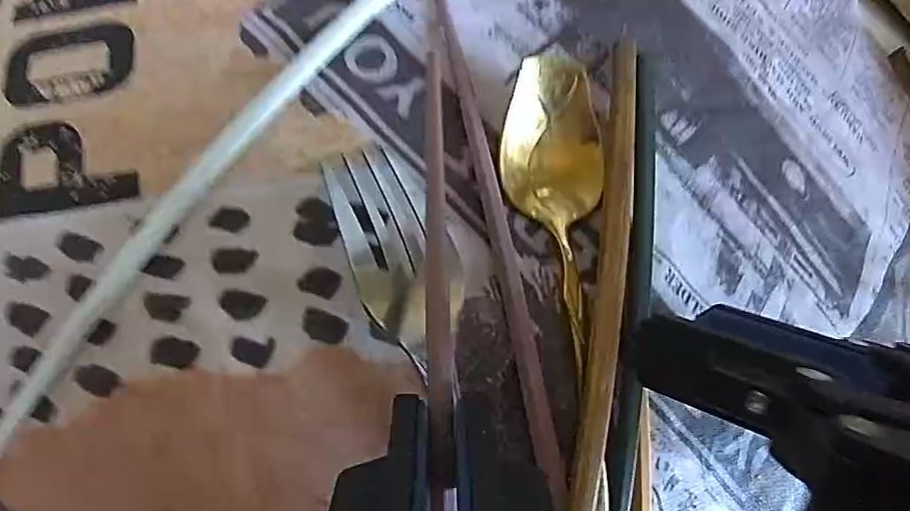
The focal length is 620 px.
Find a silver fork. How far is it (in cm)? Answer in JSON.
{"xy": [373, 207], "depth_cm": 15.7}
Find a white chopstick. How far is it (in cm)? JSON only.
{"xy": [245, 126], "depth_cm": 15.2}
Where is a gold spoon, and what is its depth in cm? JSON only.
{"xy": [552, 157], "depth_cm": 16.1}
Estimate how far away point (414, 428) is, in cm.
10.5
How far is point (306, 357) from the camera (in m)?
0.14
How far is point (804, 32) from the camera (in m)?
0.25
